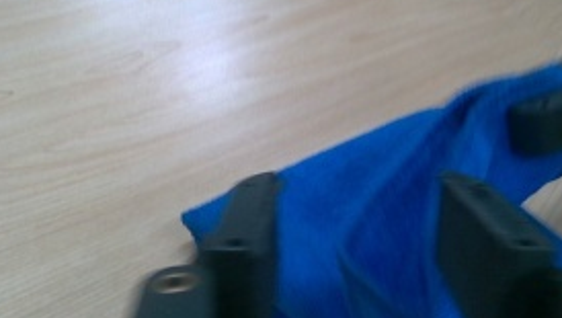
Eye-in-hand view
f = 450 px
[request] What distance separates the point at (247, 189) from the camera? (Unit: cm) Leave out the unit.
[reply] 9.8
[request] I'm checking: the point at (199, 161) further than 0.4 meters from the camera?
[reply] No
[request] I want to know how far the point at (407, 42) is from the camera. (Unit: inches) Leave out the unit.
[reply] 13.0
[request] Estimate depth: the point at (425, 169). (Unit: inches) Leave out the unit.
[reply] 5.3
